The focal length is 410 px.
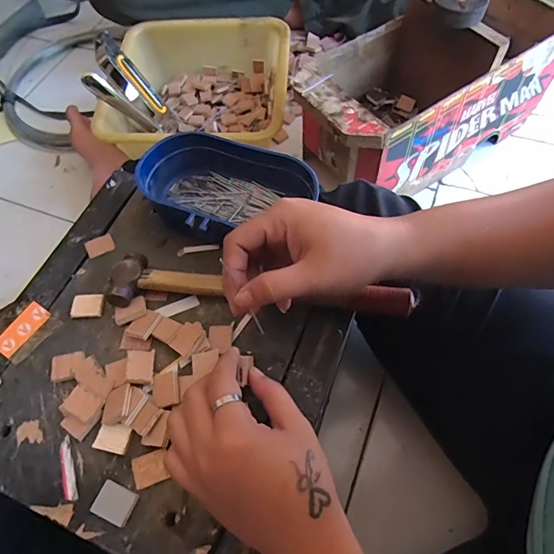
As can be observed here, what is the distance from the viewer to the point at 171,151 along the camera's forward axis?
0.376m

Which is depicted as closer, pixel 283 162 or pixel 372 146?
pixel 283 162

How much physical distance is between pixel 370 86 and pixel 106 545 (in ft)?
2.123

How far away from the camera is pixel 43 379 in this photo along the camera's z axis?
0.316 meters

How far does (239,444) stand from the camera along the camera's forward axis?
22.3 cm

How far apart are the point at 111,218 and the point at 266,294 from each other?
217mm

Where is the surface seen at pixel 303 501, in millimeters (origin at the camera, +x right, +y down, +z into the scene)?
(14, 122, 223)

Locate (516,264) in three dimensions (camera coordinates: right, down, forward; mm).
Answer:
(157, -8, 269)

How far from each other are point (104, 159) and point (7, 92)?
1.157ft

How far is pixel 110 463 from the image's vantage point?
0.932 feet

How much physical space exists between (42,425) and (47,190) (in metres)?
0.511

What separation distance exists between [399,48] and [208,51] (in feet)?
1.051

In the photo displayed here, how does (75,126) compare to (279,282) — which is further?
(75,126)

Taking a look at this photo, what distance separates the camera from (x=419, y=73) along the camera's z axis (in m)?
0.608

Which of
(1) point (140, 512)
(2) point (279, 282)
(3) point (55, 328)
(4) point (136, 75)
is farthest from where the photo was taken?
(4) point (136, 75)

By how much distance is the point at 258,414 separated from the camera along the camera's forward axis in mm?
270

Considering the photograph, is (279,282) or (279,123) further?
(279,123)

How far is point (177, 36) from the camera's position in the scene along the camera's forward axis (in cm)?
68.1

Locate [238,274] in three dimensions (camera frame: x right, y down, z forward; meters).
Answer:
(-0.025, -0.001, 0.259)

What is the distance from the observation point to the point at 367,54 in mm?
571

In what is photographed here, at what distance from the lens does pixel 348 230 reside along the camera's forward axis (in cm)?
24.1

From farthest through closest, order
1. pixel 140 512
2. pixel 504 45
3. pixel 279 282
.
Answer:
pixel 504 45 > pixel 140 512 > pixel 279 282

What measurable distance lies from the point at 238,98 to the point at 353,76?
8.27 inches
